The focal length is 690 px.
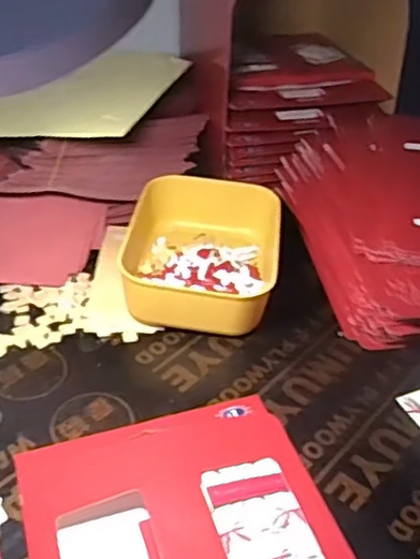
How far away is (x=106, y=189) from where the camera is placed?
732mm

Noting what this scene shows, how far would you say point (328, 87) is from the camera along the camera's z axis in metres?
0.810

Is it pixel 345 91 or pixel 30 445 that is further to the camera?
pixel 345 91

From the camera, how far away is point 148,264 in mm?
675

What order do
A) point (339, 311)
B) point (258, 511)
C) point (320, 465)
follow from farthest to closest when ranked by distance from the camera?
point (339, 311) → point (320, 465) → point (258, 511)

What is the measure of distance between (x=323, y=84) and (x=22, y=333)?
465 millimetres

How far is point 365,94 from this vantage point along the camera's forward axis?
2.567 feet

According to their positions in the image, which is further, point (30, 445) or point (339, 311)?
point (339, 311)

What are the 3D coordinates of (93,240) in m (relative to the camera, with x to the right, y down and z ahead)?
(-0.120, -0.040, 0.708)

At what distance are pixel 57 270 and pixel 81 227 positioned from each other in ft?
0.198

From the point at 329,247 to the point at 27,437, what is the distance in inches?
12.97

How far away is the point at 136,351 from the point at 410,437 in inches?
9.33

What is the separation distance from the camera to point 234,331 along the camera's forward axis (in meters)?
0.607

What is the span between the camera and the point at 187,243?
29.12 inches

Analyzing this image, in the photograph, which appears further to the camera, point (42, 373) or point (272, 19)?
point (272, 19)

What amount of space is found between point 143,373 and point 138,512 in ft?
0.462

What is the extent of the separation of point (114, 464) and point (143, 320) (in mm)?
158

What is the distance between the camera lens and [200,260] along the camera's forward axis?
2.236 feet

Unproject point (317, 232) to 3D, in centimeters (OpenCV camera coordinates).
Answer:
(10.9, -4.8, 69.8)

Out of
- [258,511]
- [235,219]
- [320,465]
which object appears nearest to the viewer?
[258,511]

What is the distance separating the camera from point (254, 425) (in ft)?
1.736

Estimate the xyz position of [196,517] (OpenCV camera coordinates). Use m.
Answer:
(-0.009, 0.156, 0.454)

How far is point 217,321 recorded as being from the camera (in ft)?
1.985
